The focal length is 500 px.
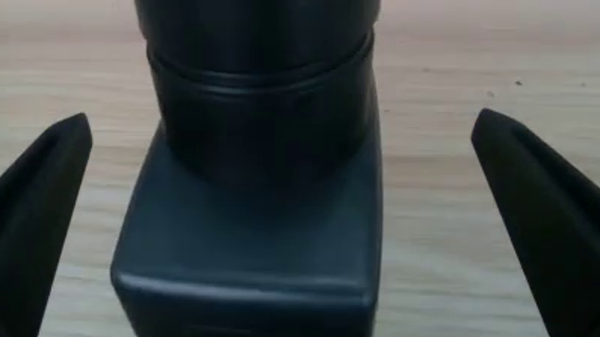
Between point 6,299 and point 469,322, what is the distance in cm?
13.3

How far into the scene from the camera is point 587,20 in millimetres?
276

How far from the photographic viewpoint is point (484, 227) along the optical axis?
0.602ft

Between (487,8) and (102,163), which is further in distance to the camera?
(487,8)

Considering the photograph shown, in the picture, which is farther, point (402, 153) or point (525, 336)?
point (402, 153)

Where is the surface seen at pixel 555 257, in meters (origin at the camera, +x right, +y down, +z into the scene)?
(0.045, 0.016, 0.094)

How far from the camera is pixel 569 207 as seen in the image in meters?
0.09

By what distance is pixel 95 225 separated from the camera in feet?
0.62

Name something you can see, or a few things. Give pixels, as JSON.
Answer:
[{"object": "black bottle", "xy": [251, 163]}]

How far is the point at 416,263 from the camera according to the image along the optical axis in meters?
0.17

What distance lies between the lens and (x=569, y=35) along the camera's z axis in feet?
0.87

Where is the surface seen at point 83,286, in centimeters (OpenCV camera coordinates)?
(-7.7, 4.2, 16.9)

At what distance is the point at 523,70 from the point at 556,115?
33mm

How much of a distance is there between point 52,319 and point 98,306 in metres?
0.02

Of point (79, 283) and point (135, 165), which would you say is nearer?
point (79, 283)

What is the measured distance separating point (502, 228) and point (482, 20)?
0.465ft

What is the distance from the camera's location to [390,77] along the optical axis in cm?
24.5

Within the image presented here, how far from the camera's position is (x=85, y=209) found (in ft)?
0.64
